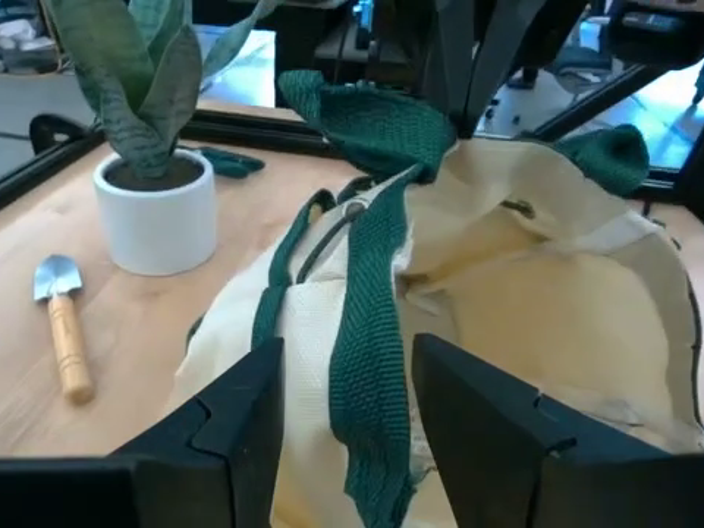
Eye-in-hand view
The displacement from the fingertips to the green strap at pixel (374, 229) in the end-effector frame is 9mm to the right, 23mm up and 22mm forward.
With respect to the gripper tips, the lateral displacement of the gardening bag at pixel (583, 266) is 93mm to the right.
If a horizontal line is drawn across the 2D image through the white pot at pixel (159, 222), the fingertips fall below it.
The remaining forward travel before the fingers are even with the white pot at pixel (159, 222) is 255mm.
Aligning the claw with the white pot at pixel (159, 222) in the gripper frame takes 120mm to the left and 35mm down.
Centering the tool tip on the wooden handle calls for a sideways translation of 170mm to the left.
